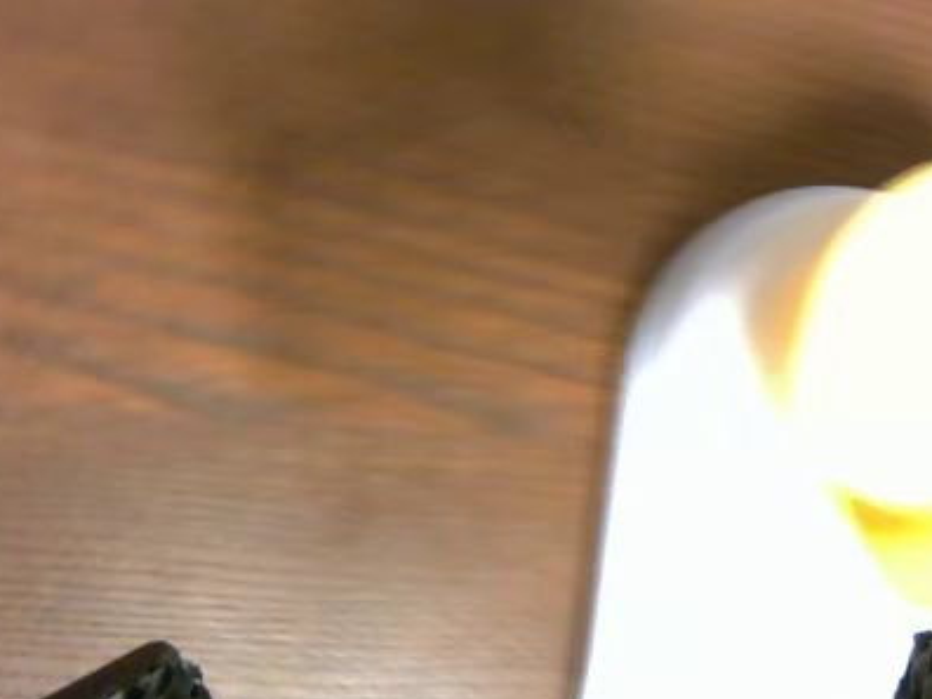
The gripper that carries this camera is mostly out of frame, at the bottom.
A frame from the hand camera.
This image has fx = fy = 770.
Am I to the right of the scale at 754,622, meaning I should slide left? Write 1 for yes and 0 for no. 0
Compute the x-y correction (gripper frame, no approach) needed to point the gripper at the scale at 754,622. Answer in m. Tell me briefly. Move 0.065 meters right and 0.093 meters down.
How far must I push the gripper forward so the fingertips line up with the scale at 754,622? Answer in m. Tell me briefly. 0.120 meters forward.
